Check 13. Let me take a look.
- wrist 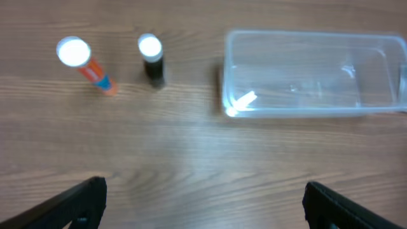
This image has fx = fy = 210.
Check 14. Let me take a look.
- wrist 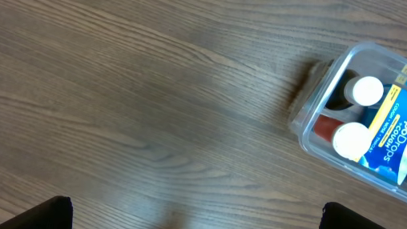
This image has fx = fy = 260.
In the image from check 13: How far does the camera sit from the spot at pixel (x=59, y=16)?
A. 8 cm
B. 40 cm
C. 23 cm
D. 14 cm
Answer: B.
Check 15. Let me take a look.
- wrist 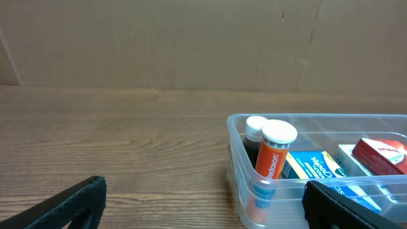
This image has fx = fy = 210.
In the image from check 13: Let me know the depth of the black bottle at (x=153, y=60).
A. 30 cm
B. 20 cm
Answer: A.
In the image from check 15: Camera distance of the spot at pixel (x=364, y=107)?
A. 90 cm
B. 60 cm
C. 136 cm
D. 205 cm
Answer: B.
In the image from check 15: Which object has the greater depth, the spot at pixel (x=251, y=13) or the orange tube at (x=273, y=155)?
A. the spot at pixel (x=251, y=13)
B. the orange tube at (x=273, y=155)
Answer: A.
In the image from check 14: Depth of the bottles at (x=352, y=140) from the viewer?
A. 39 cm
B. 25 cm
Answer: B.
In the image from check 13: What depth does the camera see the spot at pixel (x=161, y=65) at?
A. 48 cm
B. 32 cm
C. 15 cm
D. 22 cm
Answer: B.
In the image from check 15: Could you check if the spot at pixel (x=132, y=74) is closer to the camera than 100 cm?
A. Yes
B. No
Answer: A.
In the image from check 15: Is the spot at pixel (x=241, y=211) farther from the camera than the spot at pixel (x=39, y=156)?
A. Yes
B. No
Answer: B.
